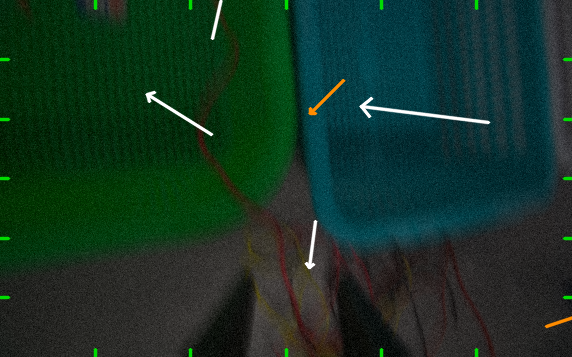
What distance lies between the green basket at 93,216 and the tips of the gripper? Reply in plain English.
Estimated at 9.9 centimetres.
